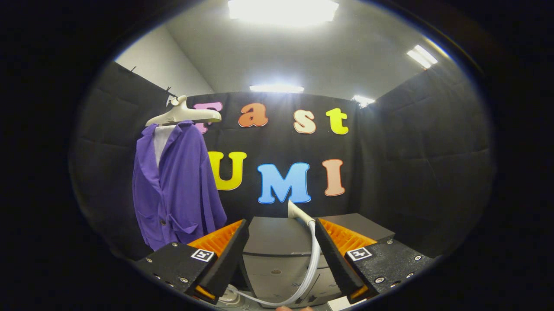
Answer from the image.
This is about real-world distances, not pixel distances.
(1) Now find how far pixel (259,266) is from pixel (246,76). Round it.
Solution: ~3.1 m
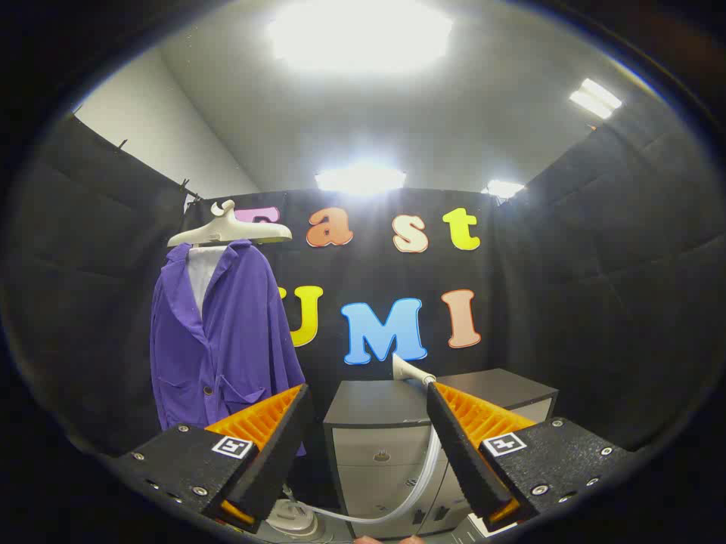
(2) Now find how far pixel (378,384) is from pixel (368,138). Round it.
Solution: ~2.7 m
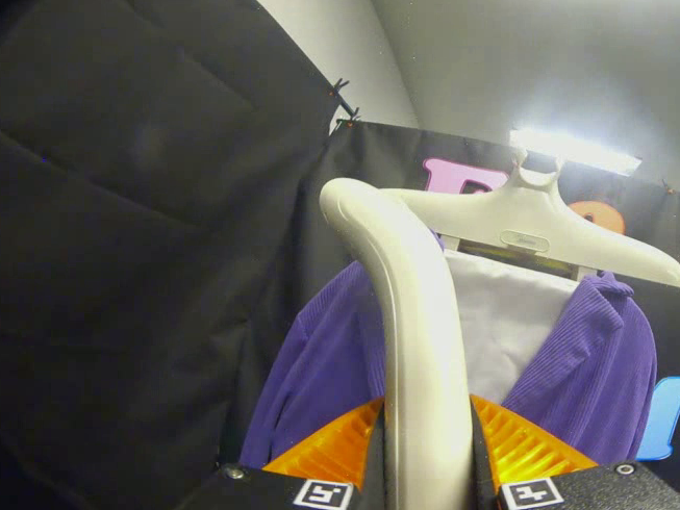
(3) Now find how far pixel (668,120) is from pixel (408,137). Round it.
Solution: ~2.2 m
